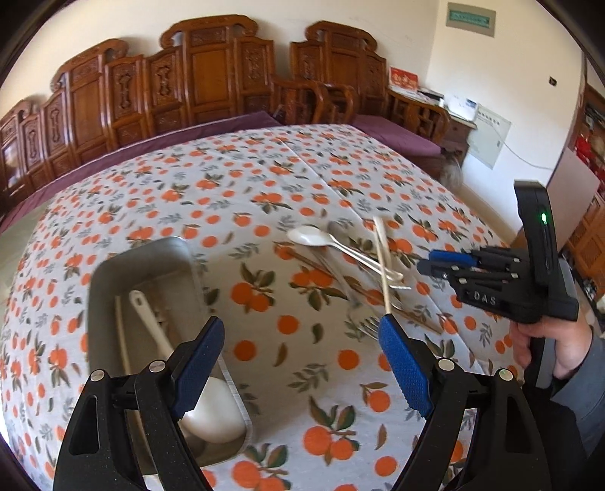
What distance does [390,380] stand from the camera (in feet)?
0.60

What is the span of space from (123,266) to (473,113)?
6.492ft

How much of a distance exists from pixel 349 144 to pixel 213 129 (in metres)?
0.68

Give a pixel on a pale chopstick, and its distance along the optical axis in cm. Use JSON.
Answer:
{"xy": [122, 340], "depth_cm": 17.6}

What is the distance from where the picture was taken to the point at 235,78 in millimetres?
902

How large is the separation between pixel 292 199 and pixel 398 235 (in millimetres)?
170

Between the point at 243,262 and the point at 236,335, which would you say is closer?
the point at 236,335

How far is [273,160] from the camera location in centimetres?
44.5

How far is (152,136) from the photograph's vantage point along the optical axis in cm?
89.0

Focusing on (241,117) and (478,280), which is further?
(241,117)

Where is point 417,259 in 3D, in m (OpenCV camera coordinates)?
(0.158, 0.003, 0.292)

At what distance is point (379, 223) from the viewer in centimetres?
32.1

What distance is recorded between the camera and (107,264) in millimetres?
181

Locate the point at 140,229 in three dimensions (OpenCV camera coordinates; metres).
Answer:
(-0.245, -0.042, 0.288)

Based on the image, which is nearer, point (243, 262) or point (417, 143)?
point (243, 262)

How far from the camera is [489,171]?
3.972ft

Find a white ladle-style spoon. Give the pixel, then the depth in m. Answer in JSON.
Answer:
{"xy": [212, 412], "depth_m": 0.131}

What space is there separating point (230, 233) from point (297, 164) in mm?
229

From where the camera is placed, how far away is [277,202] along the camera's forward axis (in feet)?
1.14
